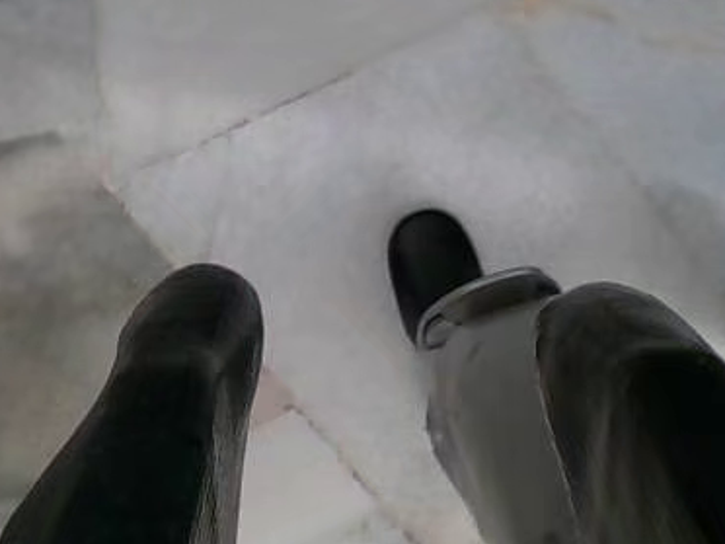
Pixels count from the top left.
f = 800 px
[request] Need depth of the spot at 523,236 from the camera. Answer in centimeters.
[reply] ~62.6cm
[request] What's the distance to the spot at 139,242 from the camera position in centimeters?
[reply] ~62.7cm
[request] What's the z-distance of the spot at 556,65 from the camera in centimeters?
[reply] ~60.7cm
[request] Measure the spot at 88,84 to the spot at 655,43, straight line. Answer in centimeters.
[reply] ~43.8cm
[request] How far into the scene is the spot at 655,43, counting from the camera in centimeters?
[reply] ~60.5cm
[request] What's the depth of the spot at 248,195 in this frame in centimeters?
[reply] ~62.2cm
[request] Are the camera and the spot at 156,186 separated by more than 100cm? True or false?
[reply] false
